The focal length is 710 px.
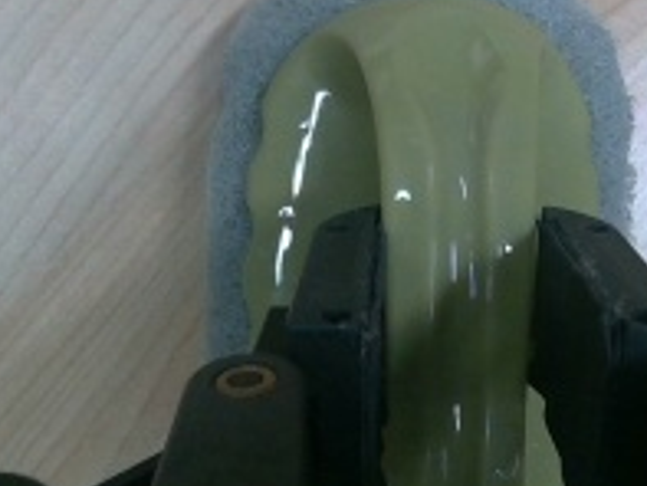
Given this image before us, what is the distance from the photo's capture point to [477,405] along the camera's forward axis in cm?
9.5

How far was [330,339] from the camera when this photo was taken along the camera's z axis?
76 mm

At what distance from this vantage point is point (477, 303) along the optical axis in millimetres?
95

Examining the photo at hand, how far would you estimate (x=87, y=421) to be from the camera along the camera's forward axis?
0.16 m

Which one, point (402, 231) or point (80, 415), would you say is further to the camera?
point (80, 415)

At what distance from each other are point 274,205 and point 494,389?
5.1cm

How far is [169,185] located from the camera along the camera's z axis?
0.15m

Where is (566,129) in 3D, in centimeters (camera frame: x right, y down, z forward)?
(4.1, -1.9, 11.6)

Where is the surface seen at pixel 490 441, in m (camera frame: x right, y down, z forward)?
(0.023, 0.027, 0.095)

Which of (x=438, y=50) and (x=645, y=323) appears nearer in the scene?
(x=645, y=323)

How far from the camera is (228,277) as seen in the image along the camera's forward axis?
14.8cm

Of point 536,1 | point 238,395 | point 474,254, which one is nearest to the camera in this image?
point 238,395

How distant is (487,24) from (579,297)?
4.2cm

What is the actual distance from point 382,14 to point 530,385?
0.06 meters

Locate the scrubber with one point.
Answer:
(422, 119)

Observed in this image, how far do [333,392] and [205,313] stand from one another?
0.08m

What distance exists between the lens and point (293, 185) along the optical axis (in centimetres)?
12.3

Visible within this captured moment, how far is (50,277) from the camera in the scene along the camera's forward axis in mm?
154
